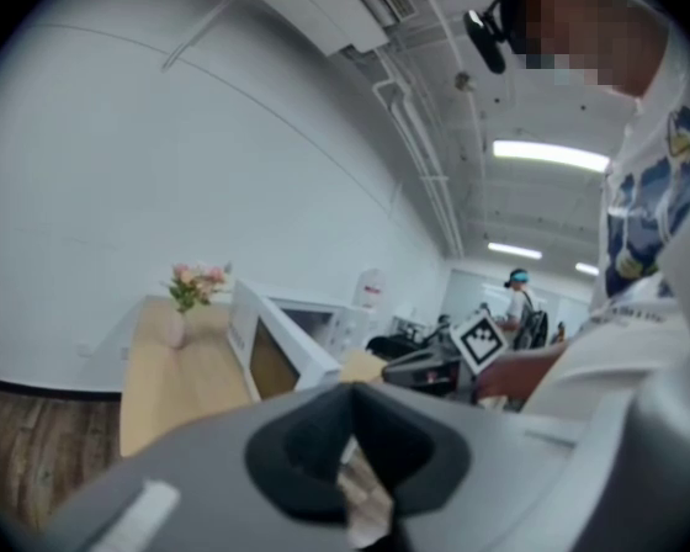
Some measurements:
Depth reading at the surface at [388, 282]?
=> Its depth is about 9.4 feet.
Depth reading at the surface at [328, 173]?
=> Maybe 5.2 feet.
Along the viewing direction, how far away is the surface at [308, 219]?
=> 5.0 feet, roughly.
